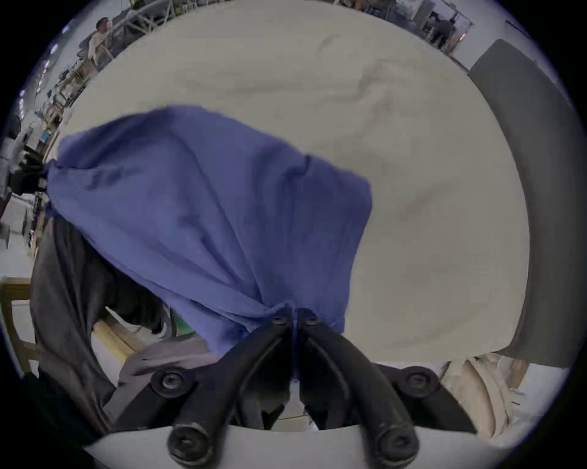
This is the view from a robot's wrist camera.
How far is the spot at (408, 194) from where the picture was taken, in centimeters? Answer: The depth is 59.1cm.
